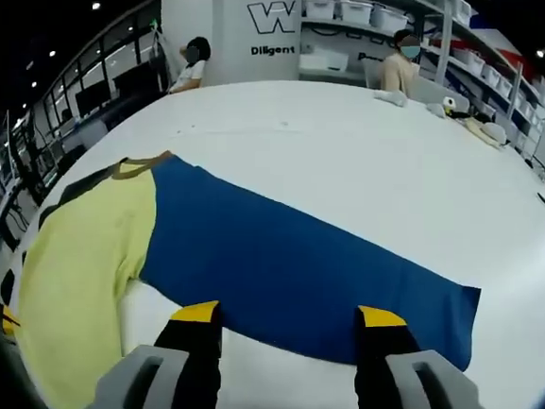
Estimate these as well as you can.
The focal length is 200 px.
> Which would the camera see as farther away: the blue sleeve @ (293,263) or point (267,76)?
[A] point (267,76) [B] the blue sleeve @ (293,263)
A
> Work out how far point (256,75) is from the camera's viewpoint.
[A] 208.8 centimetres [B] 338.3 centimetres
A
> Camera distance of point (181,145)?
[A] 7.4 centimetres [B] 68.8 centimetres [C] 15.6 centimetres [D] 32.8 centimetres
D
